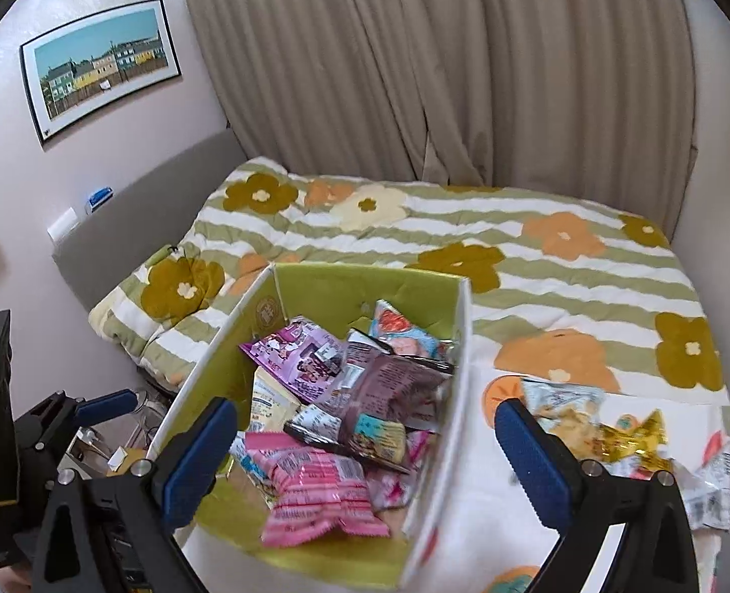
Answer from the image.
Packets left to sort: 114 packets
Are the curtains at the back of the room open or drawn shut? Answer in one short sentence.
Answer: The curtains are drawn shut.
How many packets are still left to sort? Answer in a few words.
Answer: 114 packets
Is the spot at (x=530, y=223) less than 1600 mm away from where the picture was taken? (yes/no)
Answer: yes
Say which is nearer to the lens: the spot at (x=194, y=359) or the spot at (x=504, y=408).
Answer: spot at (x=504, y=408)
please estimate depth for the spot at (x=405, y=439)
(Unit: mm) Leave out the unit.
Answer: 233
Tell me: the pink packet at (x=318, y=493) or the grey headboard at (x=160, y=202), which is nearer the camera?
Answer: pink packet
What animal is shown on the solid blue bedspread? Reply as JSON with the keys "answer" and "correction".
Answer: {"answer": null, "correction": "The bedspread is not solid blue and shows no animal; it has green and white stripes with flowers."}
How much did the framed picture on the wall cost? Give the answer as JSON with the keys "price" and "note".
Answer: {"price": null, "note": "The photo does not show what the picture cost, so I can't tell."}
